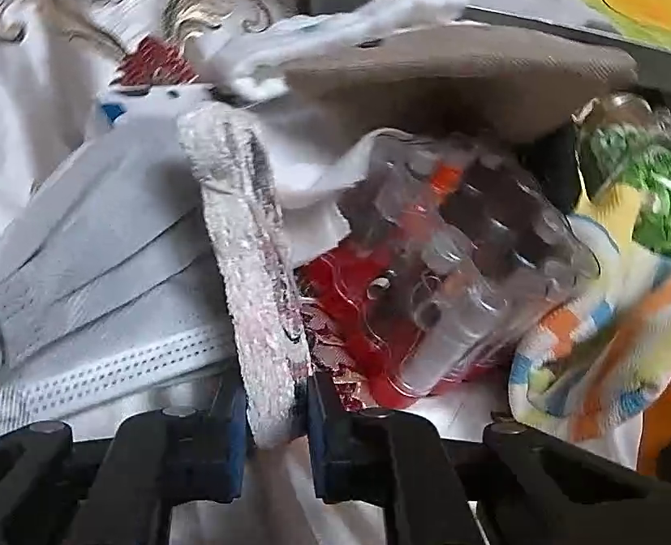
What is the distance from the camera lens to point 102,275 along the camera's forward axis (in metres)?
0.147

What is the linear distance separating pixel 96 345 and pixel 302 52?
135 mm

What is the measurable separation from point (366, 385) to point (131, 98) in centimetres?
14.0

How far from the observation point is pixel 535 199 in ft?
0.748

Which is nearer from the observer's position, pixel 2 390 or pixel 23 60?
pixel 2 390

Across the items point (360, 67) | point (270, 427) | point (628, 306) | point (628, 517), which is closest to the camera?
point (628, 517)

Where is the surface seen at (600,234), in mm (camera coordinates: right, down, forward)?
(108, -14, 229)

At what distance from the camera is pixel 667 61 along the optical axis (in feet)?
1.129

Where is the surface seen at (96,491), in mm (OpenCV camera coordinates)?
(-31, 30, 73)

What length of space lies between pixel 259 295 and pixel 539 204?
0.450 ft

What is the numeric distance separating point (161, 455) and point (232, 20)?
28.3 cm

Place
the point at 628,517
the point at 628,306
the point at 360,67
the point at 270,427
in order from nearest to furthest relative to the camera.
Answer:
1. the point at 628,517
2. the point at 270,427
3. the point at 360,67
4. the point at 628,306

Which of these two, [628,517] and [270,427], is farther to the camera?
[270,427]

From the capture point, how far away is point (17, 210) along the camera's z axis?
20.0 centimetres

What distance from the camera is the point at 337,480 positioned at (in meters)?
0.099

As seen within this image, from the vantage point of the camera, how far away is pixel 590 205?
25.1 cm

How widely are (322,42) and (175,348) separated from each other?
13.3 cm

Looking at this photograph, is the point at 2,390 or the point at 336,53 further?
the point at 336,53

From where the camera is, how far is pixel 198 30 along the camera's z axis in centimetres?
29.6

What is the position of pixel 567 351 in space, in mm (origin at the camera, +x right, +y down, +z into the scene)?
(91, 31, 223)

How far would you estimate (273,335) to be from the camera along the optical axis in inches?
5.31

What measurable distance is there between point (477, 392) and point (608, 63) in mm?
130

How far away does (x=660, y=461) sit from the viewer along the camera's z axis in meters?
0.190
